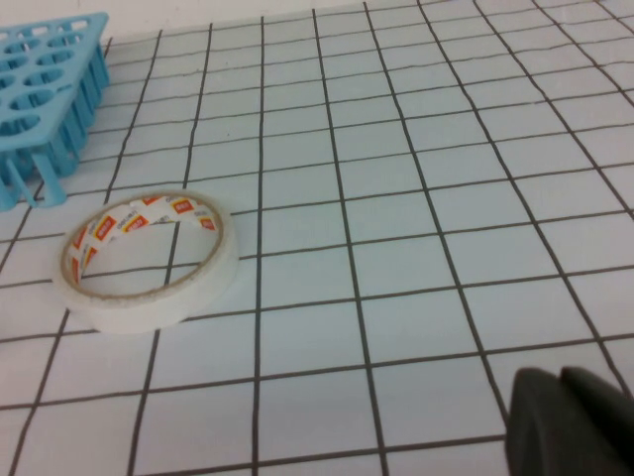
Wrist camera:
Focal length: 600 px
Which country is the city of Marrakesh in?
Marrakesh is in Morocco.
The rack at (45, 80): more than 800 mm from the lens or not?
No.
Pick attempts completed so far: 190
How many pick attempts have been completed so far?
190 pick attempts
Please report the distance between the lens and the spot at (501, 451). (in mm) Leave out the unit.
226
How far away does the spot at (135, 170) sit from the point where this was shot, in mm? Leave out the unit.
399
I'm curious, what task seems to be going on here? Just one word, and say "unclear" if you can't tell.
Unclear
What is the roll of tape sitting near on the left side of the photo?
A blue rack with holes
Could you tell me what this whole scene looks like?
A roll of whitish tape lies flat on a white surface marked with a grid of dark lines. Part of a blue rack with holes shows at the upper left, and a dark gripper part pokes in at the lower right. Most of the surface is empty.
